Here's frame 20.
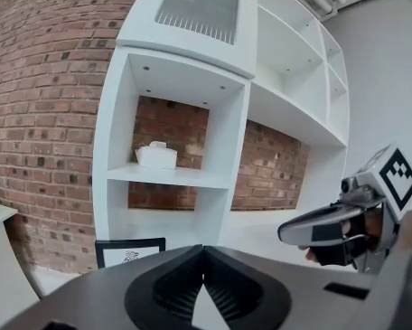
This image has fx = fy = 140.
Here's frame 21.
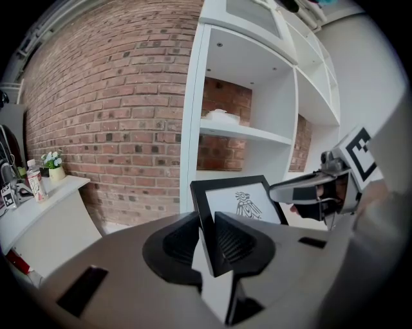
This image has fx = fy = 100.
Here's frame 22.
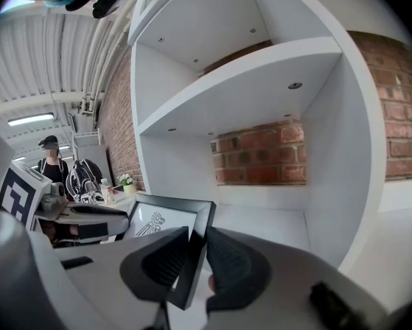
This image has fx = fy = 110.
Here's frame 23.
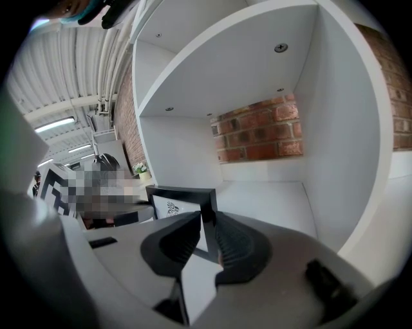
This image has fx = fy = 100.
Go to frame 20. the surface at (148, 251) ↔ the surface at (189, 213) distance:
28.1 centimeters
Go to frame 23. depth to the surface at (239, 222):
7.7 centimeters
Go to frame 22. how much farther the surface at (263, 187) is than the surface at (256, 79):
21.4 centimeters
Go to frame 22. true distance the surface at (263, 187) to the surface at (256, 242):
25.6 centimeters
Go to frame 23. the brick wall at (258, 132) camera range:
31.6 centimeters
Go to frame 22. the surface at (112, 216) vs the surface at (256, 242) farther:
the surface at (112, 216)
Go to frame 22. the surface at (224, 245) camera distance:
7.3 centimeters
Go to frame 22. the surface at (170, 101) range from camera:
11.5 centimeters
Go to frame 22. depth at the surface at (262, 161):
35.9 centimeters
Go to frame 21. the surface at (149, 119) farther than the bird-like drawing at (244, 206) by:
27.5 centimeters
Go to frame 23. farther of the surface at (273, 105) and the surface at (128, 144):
the surface at (128, 144)
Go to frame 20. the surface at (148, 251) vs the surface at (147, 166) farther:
the surface at (147, 166)
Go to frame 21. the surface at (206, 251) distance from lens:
9.2 centimeters
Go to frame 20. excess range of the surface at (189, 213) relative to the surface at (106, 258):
32.1 centimeters
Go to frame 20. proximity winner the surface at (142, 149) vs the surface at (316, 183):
the surface at (142, 149)
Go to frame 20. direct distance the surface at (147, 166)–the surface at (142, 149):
4.6 centimeters
